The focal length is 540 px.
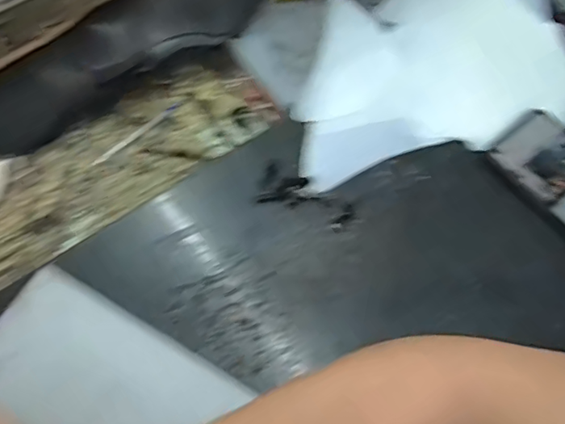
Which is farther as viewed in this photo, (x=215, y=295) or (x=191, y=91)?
(x=191, y=91)

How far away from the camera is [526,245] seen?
0.45m

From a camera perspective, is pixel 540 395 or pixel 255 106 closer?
pixel 540 395

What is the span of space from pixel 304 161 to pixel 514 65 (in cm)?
22.1

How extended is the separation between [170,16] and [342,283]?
31.2 cm

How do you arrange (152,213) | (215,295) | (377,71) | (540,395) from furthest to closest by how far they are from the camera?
(377,71)
(152,213)
(215,295)
(540,395)

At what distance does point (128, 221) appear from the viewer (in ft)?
1.54

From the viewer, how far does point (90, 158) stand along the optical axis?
50.1cm

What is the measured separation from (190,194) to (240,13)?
0.655 ft

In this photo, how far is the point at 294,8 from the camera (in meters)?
0.54

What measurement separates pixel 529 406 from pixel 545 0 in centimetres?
41.9

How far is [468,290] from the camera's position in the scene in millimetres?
444

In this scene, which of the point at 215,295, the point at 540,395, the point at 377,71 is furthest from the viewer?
the point at 377,71

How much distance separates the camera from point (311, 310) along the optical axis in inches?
16.42

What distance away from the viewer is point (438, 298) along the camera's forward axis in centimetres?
43.7

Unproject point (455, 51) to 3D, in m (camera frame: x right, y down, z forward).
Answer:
(0.161, -0.150, 0.513)

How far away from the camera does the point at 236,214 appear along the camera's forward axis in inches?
17.90

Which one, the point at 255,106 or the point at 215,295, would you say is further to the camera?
the point at 255,106

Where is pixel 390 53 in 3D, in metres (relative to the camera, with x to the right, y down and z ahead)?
(0.102, -0.150, 0.522)

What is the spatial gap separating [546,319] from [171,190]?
32.9cm

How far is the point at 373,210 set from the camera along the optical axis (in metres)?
0.46

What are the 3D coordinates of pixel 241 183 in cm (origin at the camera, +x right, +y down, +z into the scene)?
(-3.5, -2.4, 46.4)

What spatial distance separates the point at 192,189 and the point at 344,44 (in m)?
0.20
